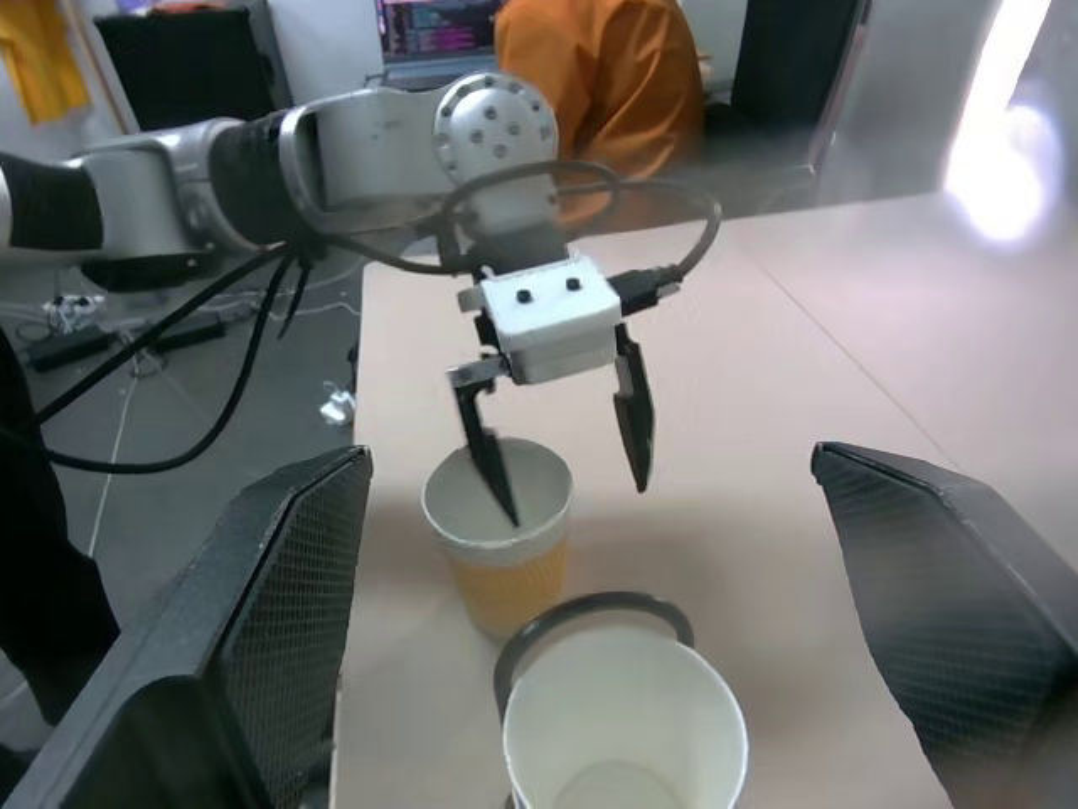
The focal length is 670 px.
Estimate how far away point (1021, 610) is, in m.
0.062
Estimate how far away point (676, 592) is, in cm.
35.9
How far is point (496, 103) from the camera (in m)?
0.287
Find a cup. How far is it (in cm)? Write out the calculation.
Pixel: (507, 565)
Endpoints: (446, 559), (569, 503)
Apparent span = sqrt((569 - 446)^2 + (559 - 503)^2) = 135 px
Physical span ≈ 6.4 cm
Depth = focal length * physical span / apparent span = 670 * 6.4 / 135 = 31.8 cm
